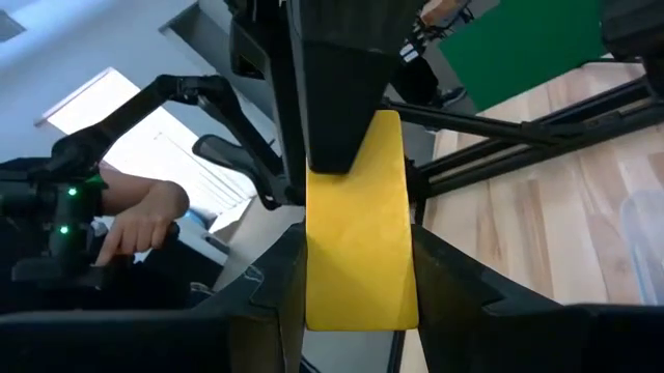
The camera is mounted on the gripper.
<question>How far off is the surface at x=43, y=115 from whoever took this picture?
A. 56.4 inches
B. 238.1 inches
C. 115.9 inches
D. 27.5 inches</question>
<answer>C.</answer>
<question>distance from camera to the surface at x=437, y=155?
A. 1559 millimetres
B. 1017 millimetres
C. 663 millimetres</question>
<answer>C.</answer>
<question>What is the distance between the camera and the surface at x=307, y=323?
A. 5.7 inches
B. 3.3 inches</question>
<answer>B.</answer>
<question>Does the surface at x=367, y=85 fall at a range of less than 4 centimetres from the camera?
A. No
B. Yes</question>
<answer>A.</answer>
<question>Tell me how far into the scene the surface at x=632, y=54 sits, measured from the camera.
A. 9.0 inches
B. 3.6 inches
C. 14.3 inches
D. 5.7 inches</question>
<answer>C.</answer>
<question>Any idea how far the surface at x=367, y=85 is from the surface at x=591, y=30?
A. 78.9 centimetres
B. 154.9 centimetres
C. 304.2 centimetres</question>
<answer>B.</answer>
